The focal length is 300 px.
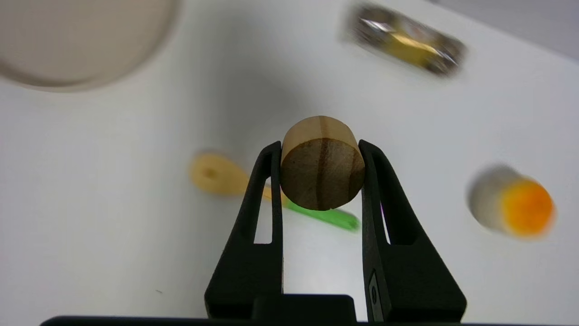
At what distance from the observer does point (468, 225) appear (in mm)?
309

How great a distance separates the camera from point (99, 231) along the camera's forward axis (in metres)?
0.288

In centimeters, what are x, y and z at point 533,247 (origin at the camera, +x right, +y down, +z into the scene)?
(25.8, 8.6, 31.1)

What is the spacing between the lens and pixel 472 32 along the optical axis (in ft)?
1.074

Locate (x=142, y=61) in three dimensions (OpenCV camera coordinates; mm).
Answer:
(-155, -109, 304)

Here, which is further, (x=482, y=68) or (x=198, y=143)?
(x=482, y=68)

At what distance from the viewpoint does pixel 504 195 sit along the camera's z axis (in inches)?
10.91

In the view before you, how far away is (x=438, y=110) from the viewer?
31.8 cm

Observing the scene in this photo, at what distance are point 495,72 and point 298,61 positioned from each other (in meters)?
0.220

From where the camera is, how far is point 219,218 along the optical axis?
296 millimetres

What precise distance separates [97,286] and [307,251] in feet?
0.683

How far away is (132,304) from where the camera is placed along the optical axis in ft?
0.933

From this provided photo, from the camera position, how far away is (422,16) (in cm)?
32.6

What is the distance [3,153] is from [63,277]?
136 mm

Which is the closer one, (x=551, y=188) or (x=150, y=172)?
(x=150, y=172)

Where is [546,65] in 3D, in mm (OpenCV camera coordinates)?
(287, -114, 329)

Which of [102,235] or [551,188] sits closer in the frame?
[102,235]

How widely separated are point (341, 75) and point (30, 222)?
1.133 ft

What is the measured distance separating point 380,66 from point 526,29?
0.161 m

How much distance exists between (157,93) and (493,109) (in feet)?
1.184

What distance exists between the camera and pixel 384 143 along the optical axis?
0.311 meters
